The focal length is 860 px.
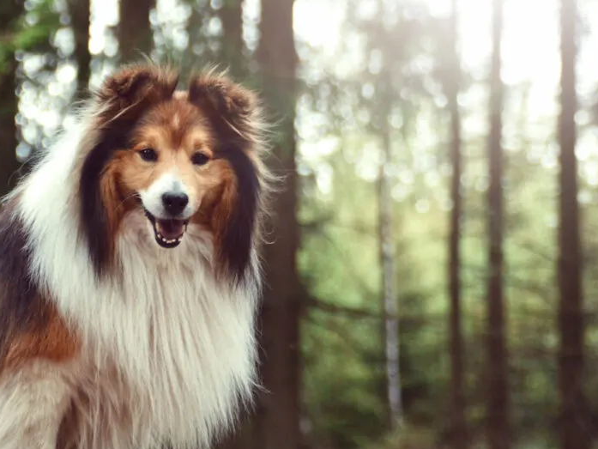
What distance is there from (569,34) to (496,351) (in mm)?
6301

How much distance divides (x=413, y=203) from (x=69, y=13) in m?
14.4

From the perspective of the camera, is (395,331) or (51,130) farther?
(395,331)

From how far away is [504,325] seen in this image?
53.4 ft

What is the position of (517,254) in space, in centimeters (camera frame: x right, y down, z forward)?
(774, 106, 3061)

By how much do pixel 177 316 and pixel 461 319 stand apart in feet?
47.1

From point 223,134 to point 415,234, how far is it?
89.9ft

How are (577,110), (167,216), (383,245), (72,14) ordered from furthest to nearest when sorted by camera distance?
(383,245)
(577,110)
(72,14)
(167,216)

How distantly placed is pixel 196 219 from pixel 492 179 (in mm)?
12439

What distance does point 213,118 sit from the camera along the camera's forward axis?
4.07 metres

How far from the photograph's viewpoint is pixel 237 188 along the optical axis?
4013 millimetres

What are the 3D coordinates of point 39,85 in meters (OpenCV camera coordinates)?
(-2.62, -1.41, 8.64)

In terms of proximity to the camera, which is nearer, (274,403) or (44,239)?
(44,239)

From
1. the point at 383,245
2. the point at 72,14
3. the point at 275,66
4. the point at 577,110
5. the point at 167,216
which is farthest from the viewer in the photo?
the point at 383,245

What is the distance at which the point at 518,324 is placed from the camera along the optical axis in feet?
69.8

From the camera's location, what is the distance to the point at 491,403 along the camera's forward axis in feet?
53.7

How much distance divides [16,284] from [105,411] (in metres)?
0.70

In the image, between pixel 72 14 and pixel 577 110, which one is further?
pixel 577 110

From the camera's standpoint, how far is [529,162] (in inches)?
777

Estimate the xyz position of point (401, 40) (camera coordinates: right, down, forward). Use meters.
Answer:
(1.59, -2.84, 13.32)

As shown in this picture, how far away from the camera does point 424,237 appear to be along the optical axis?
91.0 feet

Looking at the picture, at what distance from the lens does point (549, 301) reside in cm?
1693

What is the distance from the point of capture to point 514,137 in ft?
61.8
